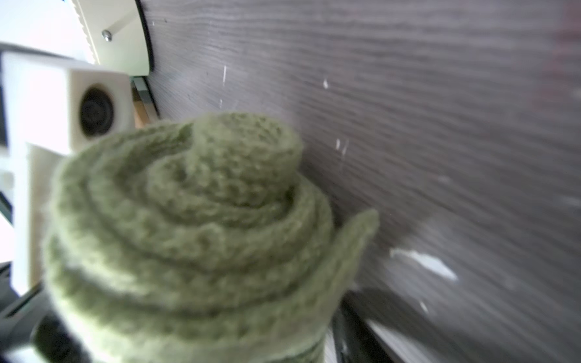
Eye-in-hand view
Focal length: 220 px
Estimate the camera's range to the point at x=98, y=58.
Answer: It's 18.9 cm away.
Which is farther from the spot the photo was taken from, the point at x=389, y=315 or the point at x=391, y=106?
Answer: The more distant is the point at x=389, y=315.
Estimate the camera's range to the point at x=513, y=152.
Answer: 3.9 cm or so.
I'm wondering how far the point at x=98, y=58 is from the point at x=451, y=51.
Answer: Around 26.1 cm, point to point.
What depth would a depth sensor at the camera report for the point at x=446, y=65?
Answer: It's 4.2 cm away.
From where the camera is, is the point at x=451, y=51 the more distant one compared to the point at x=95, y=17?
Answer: no
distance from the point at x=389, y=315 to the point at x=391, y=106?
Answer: Somewhere around 6.4 cm.
